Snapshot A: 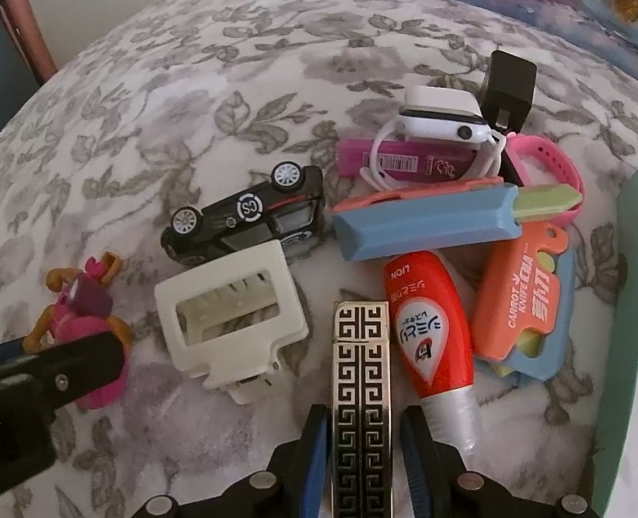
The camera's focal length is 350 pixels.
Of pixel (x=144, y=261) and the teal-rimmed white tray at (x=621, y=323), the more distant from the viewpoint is pixel (x=144, y=261).
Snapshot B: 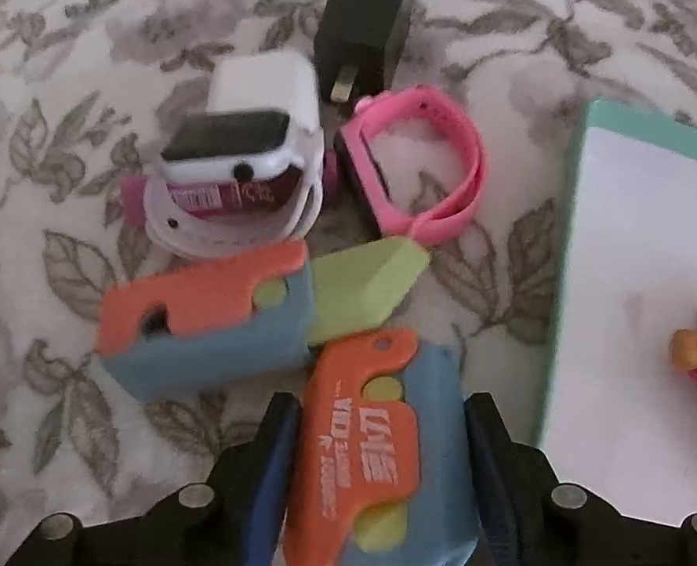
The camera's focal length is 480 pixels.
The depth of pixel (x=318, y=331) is 0.126m.
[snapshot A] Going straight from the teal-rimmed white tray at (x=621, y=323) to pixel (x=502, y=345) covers 0.071m.
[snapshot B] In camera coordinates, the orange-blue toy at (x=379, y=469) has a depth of 0.093m.
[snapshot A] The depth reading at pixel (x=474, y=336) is 0.110m.
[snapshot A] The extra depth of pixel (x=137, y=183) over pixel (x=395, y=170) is 0.033m.
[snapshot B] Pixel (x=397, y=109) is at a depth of 0.174m.
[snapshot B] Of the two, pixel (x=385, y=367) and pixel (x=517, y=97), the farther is pixel (x=517, y=97).
